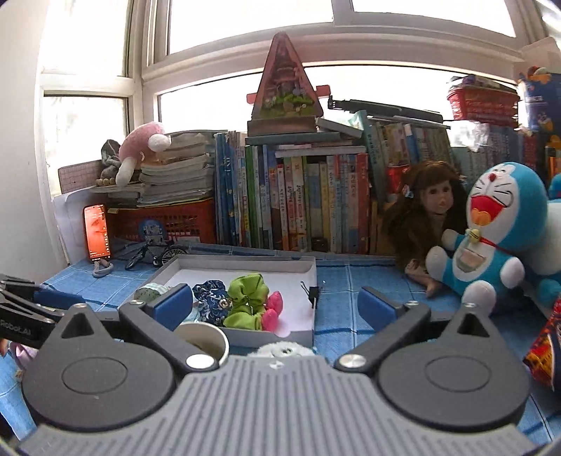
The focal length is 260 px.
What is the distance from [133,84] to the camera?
747 mm

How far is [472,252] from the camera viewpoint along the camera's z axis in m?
0.316

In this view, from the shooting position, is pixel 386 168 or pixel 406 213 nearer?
pixel 406 213

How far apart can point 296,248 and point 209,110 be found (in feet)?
1.766

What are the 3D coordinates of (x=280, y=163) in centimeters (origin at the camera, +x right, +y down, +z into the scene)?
(0.5, -14.0, 59.2)

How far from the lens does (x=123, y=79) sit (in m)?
0.699

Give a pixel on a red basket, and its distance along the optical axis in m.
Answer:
(168, 220), 0.635 m

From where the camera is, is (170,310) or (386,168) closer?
(170,310)

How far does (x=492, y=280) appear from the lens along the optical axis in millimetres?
266

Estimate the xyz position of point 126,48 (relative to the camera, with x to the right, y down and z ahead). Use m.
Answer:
(-0.574, -0.666, 0.697)

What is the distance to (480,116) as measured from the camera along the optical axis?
46.3 cm

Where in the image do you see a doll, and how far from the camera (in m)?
(428, 210), 0.438 m

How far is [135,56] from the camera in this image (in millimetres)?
712

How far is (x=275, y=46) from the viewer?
0.561 meters

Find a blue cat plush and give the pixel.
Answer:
(491,228)

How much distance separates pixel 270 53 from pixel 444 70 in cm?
52.0

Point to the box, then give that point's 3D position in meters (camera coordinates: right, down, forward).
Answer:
(245, 261), at (-0.068, 0.077, 0.530)

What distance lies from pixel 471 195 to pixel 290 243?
42.6 centimetres

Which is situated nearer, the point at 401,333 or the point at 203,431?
the point at 203,431

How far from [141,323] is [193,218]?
57.5 centimetres

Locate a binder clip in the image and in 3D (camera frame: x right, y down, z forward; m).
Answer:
[313, 292], at (0.053, 0.102, 0.381)

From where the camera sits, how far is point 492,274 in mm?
270
